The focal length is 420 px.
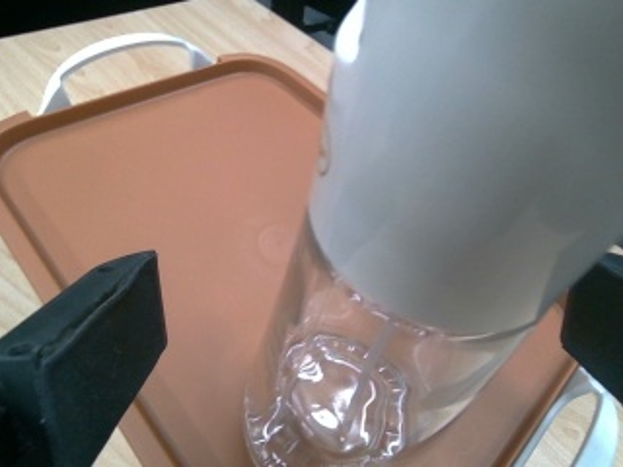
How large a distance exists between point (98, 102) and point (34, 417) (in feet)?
0.68

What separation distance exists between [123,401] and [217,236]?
0.12 metres

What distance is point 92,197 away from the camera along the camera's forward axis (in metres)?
0.19

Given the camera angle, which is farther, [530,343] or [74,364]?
[530,343]

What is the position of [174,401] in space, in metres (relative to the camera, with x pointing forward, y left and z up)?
(0.144, 0.047, -0.057)

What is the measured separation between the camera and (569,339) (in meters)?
0.09

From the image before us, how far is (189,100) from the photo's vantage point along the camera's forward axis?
0.24m

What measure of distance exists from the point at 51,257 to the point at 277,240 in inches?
3.62

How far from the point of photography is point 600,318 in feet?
0.26

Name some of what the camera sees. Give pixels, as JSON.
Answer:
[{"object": "white label band", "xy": [497, 158]}, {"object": "clear bottle", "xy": [378, 390]}]

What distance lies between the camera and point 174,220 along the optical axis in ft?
0.63

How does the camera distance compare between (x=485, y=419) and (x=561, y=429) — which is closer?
(x=485, y=419)

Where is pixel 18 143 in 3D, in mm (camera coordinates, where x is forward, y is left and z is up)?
(204, 140, 43)

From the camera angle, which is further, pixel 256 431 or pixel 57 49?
pixel 57 49

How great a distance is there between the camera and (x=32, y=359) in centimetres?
5.3

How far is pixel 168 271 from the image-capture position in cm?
17.6

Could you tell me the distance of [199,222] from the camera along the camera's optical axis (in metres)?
0.19

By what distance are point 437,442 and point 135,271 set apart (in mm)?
124
